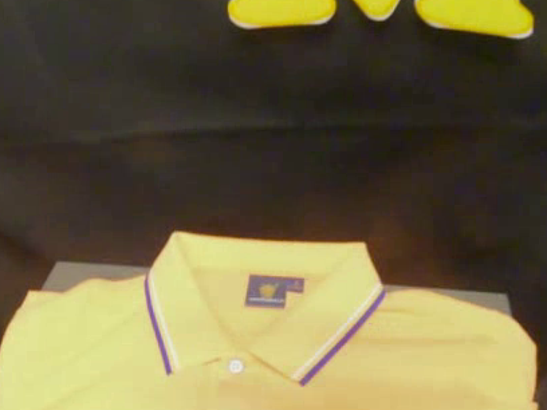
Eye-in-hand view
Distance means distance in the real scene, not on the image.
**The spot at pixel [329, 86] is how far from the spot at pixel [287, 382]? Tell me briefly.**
Best guess: 17.0 in.

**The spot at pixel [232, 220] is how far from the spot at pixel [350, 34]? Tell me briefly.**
Best guess: 15.2 in.

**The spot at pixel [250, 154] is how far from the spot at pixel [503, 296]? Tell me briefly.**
Best guess: 16.4 in.

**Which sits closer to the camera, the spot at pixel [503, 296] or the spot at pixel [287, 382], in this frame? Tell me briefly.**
That's the spot at pixel [287, 382].

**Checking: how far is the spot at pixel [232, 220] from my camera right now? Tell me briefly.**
The depth is 27.6 in.

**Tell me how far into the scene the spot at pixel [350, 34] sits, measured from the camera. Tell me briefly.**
19.0 in from the camera.

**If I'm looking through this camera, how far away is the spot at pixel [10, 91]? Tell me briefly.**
20.8 in.

